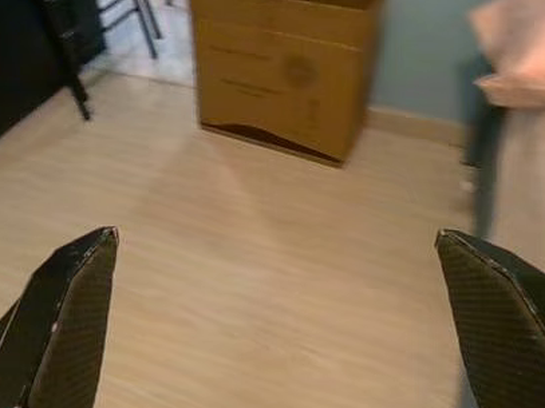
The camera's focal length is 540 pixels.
pixel [0, 325] depth estimate (meters): 0.077
dist pixel [520, 80] to pixel [81, 297] (meters): 0.911
sensor-to-pixel [34, 392] distance (meters): 0.068
